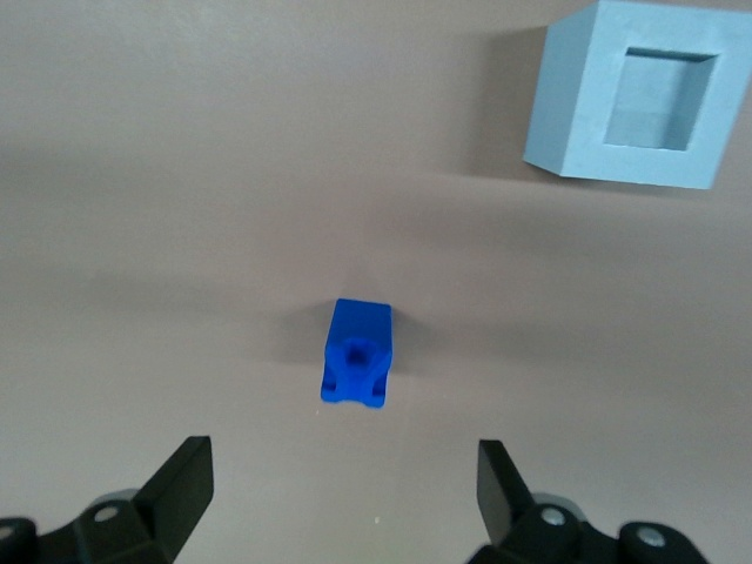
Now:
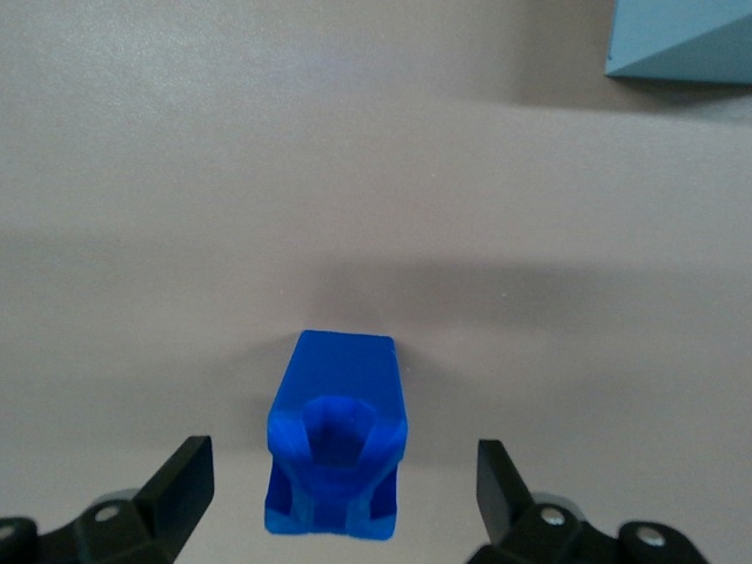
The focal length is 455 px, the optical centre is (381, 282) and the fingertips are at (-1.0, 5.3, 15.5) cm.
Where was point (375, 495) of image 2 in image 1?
[375, 384]
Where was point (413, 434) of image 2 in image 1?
[397, 357]
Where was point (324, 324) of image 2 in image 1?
[351, 295]
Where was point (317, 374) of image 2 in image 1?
[347, 325]
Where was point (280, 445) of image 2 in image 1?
[330, 358]
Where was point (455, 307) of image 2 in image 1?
[428, 288]
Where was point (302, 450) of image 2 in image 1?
[341, 361]
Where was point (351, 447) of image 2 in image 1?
[364, 362]
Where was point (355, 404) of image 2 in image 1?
[367, 342]
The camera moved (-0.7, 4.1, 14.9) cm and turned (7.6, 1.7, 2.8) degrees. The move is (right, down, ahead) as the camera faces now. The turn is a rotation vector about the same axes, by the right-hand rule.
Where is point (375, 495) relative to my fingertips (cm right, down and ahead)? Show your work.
In image 1: (375, 384)
Lens distortion: small
Corrected for the turn = (375, 384) rotated by (-7.6, -1.7, -2.8) degrees = (368, 450)
Shift in y = 450 - 495 = -45 px
Pixels from centre = 450 - 282 = 168 px
Depth = (focal length * move down - pixels from centre * move ahead) / shift = (455 * 4.1 - 168 * 14.9) / (-45) = (1865.5 - 2503.2) / (-45) = -637.7 / (-45) = 14.2 cm
Right of the camera = (x - centre x) * depth / focal length = (375 - 381) * 14.2 / 455 = -0.2 cm
Down from the camera = (y - centre y) * depth / focal length = (495 - 282) * 14.2 / 455 = 6.6 cm
Offset = (right, down, depth) - fingertips = (-0.2, 6.6, 14.2) - (-1.0, 5.3, 15.5) = (0.8, 1.3, -1.3) cm
Would the fingertips close on that exact spot? maybe
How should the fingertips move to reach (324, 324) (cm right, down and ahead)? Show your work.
In image 1: (351, 295)
Lens distortion: small
Corrected for the turn = (351, 295) rotated by (-7.6, -1.7, -2.8) degrees = (339, 358)
Shift in y = 358 - 324 = 34 px
Pixels from centre = 358 - 282 = 76 px
Depth = (focal length * move down - pixels from centre * move ahead) / shift = (455 * 4.1 - 76 * 14.9) / 34 = (1865.5 - 1132.4) / 34 = 733.1 / 34 = 21.6 cm
Right of the camera = (x - centre x) * depth / focal length = (324 - 381) * 21.6 / 455 = -2.7 cm
Down from the camera = (y - centre y) * depth / focal length = (324 - 282) * 21.6 / 455 = 2.0 cm
Offset = (right, down, depth) - fingertips = (-2.7, 2.0, 21.6) - (-1.0, 5.3, 15.5) = (-1.7, -3.3, 6.1) cm
Would the fingertips close on that exact spot? no
